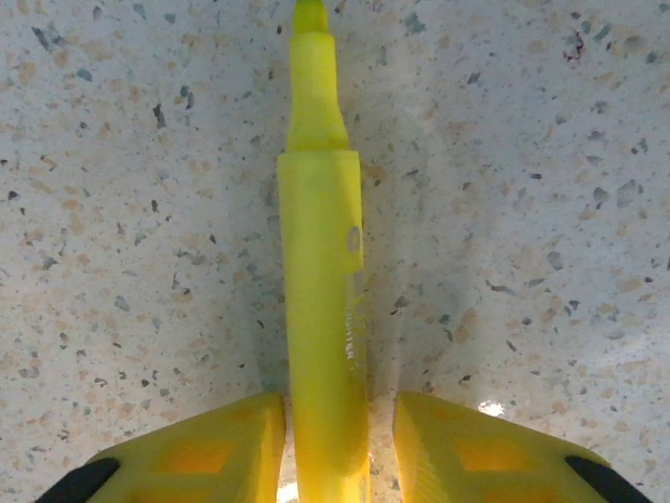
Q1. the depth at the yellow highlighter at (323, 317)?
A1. approx. 2.9in

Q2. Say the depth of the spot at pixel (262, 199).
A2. approx. 3.4in

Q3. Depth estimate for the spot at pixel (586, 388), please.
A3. approx. 3.6in

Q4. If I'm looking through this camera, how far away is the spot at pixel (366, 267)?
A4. approx. 3.5in

